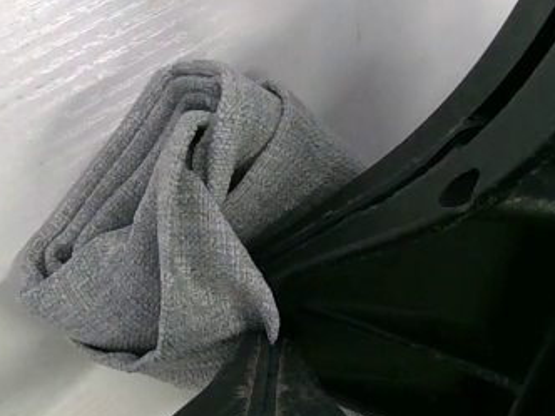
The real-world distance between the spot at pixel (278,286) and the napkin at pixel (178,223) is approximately 2.5cm.
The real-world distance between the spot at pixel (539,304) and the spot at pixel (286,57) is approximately 8.9cm.
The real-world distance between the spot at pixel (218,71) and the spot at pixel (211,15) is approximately 1.3cm.
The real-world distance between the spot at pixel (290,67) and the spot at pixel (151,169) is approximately 4.8cm.
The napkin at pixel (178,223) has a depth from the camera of 13.6cm.
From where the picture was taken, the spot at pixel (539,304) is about 11.9cm away.
